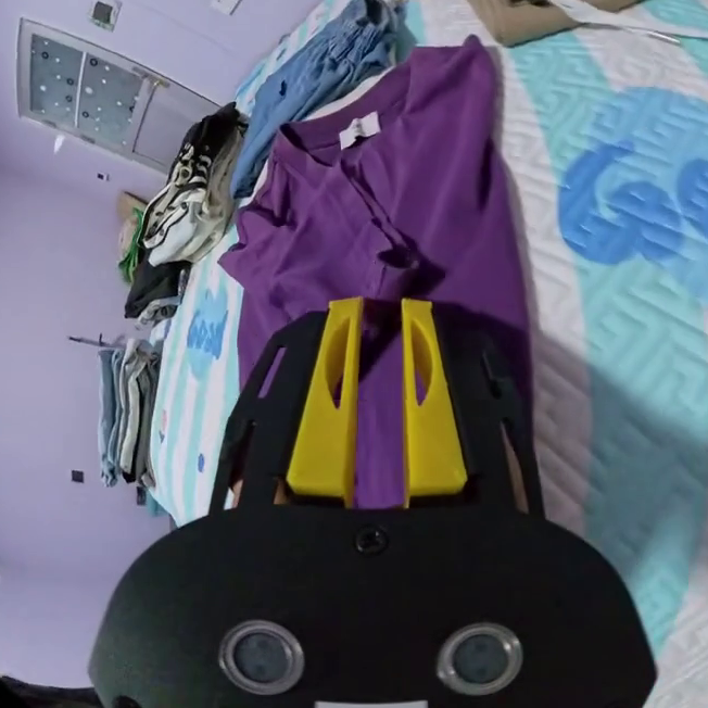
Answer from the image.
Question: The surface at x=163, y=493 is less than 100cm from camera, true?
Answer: Yes.

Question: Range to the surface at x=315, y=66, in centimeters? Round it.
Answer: 28cm.

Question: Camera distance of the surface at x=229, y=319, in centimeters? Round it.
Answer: 49cm.

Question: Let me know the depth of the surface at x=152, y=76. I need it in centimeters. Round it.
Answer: 93cm.

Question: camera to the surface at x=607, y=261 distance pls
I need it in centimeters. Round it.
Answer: 12cm.

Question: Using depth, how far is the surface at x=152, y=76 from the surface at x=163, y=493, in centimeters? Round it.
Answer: 185cm.

